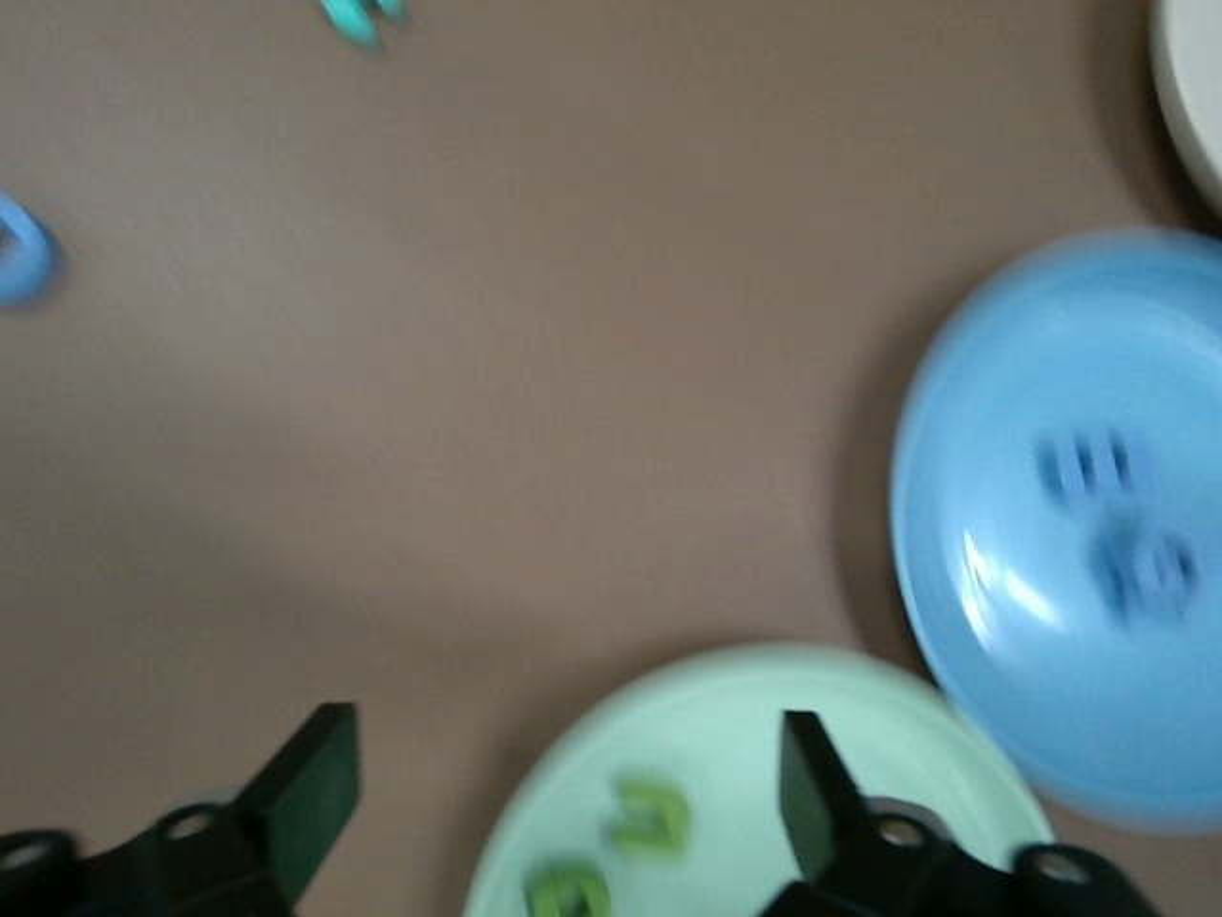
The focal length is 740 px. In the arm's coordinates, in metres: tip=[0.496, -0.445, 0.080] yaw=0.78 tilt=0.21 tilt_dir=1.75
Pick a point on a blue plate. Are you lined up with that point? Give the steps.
Blue plate: at (1058, 469)
Going straight down, the gripper lands at: (556, 676)
Offset right in the image ≈ 0.191 m
Offset up in the image ≈ 0.069 m
Image right, in the arm's axes = (cos(yaw), sin(yaw)) = (cos(0.78), sin(0.78)) = (0.711, 0.703)
Image up, in the arm's axes = (-sin(yaw), cos(yaw)) = (-0.703, 0.711)
Move = offset right × image right + offset up × image up = 0.191 × (0.711, 0.703) + 0.069 × (-0.703, 0.711) = (0.087, 0.183) m
New position = tip + move = (0.496, -0.445) + (0.087, 0.183) = (0.583, -0.262) m
Distance to move = √(0.087² + 0.183²) = 0.203 m
Lined up (within 0.02 m)? 0.203 ≥ 0.02, so no
